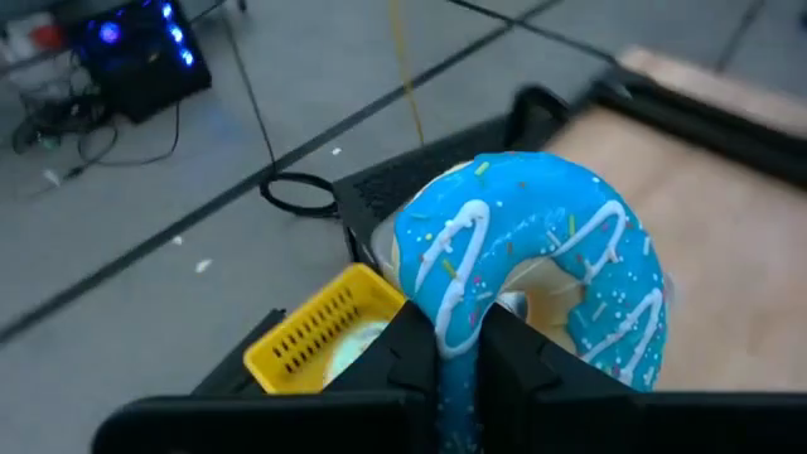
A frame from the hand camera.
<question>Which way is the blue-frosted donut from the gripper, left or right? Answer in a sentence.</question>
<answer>From the hand's current position, the blue-frosted donut is to the right.</answer>
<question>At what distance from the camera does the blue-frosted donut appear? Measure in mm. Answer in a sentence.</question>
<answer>Seen from the camera, the blue-frosted donut lies at a depth of 88 millimeters.</answer>
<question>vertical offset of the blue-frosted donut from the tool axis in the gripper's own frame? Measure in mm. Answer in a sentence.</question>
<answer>The up/down move of the end effector in its own frame that lines it up with the blue-frosted donut is 30 millimeters up.</answer>
